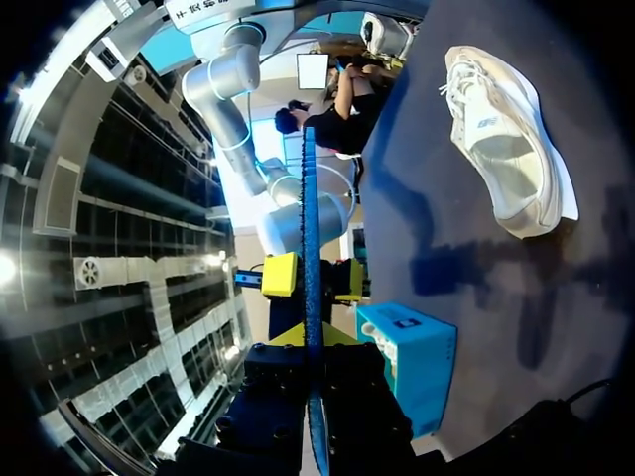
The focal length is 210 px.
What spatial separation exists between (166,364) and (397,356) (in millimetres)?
5643

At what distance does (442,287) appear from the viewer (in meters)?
0.390

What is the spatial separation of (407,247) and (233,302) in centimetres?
707.7

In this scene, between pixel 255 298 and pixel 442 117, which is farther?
pixel 255 298

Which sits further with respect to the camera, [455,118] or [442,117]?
[442,117]

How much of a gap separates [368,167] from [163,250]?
527.8cm

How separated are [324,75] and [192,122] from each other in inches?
182.39

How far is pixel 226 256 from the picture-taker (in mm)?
6650

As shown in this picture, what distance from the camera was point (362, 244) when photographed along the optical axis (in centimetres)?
183.6

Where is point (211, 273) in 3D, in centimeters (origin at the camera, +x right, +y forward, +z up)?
(-327.0, 599.9, -95.9)

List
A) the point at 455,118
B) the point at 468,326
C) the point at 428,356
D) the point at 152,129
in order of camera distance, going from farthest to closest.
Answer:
the point at 152,129
the point at 428,356
the point at 468,326
the point at 455,118

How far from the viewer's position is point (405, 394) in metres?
0.303

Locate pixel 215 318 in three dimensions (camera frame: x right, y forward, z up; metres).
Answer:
(-3.181, 5.840, -2.423)

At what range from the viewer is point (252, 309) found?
7.947ft

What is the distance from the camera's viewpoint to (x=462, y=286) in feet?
1.042

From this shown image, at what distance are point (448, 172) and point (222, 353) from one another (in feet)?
24.616

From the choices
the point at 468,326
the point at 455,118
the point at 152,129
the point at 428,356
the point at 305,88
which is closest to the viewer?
the point at 455,118

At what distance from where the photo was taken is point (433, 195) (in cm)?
40.4

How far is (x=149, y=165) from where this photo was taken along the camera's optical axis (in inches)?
137.37

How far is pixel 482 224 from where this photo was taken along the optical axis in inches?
10.20

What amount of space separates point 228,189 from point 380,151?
5.277 feet

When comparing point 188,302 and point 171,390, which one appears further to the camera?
point 188,302

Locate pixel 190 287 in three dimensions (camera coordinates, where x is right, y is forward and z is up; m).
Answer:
(-3.477, 4.976, -1.227)
